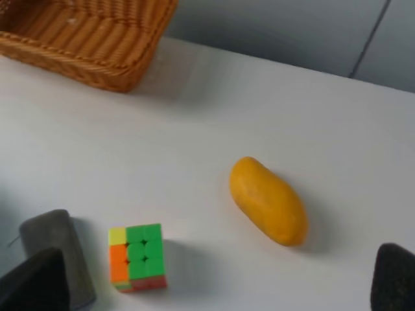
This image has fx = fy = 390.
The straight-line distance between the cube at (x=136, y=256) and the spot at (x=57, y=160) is 18.5 centimetres.
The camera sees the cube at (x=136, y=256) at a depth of 39.7 centimetres.
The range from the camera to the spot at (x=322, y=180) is 51.7 centimetres.
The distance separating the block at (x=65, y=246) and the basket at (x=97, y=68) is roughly 20.9 centimetres.
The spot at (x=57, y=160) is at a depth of 50.3 centimetres.
